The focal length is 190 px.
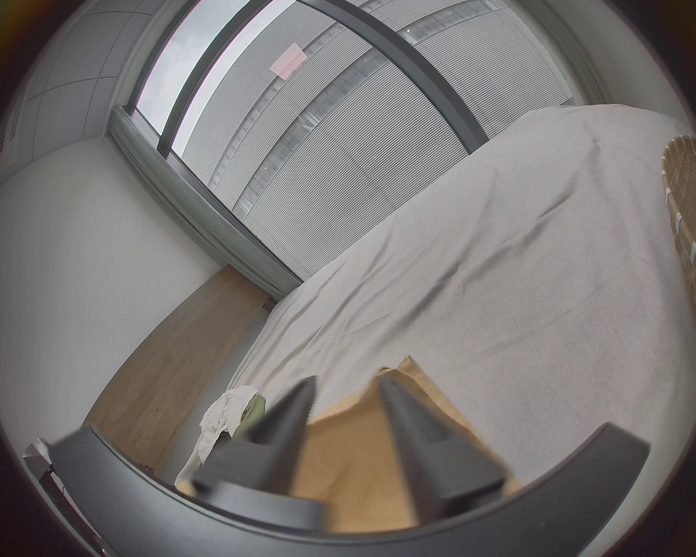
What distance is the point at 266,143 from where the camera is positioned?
871mm

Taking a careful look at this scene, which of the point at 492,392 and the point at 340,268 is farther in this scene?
the point at 340,268

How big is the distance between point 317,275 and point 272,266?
35.3 centimetres

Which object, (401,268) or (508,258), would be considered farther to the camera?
(401,268)

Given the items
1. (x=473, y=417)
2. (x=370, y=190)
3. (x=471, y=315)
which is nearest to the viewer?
(x=473, y=417)

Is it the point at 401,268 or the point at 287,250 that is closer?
the point at 401,268

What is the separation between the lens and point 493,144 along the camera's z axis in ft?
1.728

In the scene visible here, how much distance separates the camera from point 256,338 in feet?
3.478

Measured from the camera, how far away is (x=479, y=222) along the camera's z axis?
1.038 ft

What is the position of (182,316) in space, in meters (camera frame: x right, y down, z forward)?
(-0.892, 0.197, 0.811)

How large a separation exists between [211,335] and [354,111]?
4.609 feet

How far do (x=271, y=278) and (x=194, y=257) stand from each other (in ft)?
1.816

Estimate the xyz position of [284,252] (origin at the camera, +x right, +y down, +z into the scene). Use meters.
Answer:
(-0.427, -0.184, 1.245)

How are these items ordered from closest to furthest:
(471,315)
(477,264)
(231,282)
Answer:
(471,315)
(477,264)
(231,282)

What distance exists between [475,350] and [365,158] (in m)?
1.004

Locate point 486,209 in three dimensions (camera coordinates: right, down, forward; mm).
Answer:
(294, -146, 322)

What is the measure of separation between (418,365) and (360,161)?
0.995m

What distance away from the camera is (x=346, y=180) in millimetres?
952

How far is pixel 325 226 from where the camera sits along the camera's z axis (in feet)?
3.608

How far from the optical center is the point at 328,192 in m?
0.996

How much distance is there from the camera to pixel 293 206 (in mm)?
1063

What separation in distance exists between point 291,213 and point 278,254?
1.033 ft

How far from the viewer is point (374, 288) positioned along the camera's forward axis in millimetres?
451
